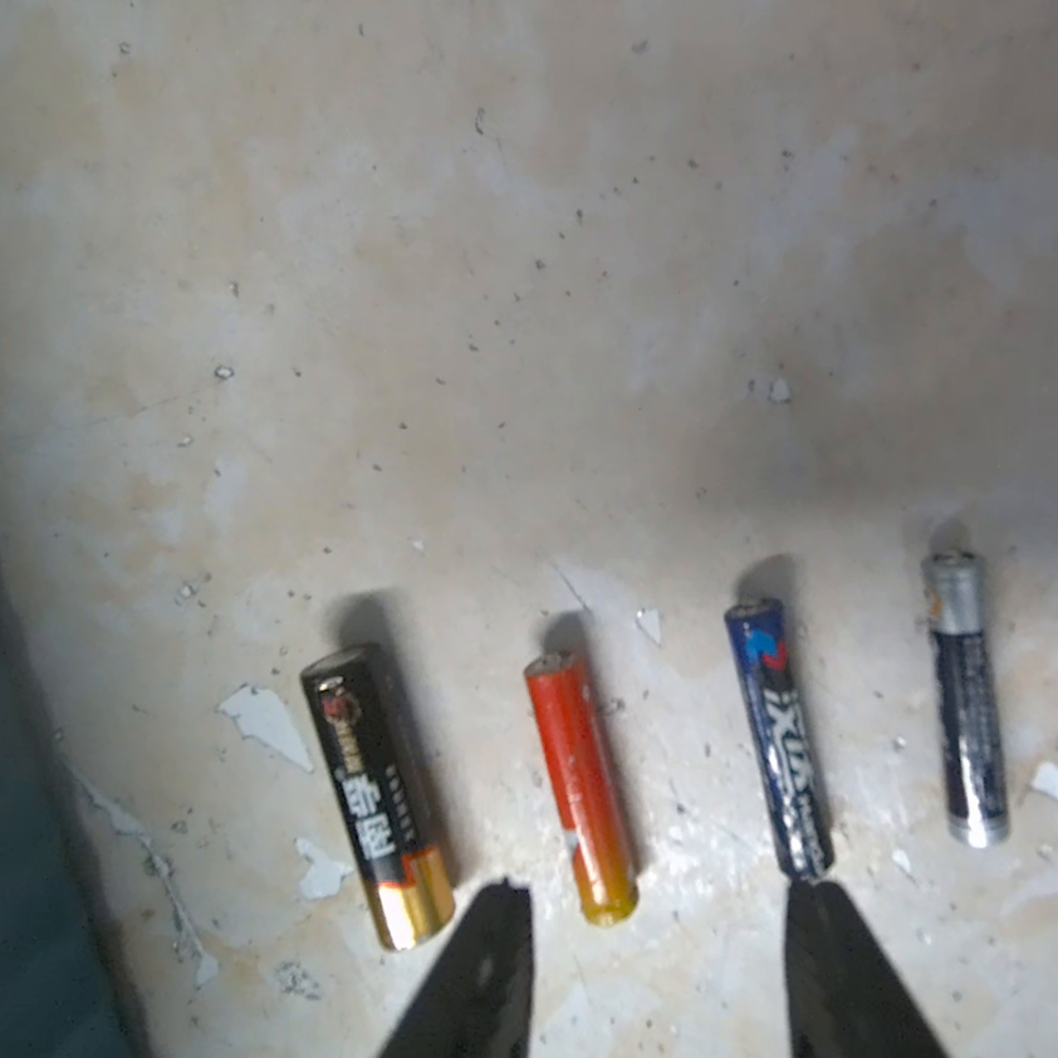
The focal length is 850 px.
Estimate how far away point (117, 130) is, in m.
0.153
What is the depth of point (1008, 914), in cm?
14.2
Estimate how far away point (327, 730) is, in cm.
14.5
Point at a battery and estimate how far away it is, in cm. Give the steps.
Location: (558, 674)
Edge pixels: (551, 654), (617, 922)
Span in the image = sqrt((617 - 551)^2 + (922 - 654)^2) = 276 px
Actual span ≈ 4.4 cm
Depth = focal length * actual span / span in the image = 850 * 4.4 / 276 = 13.6 cm
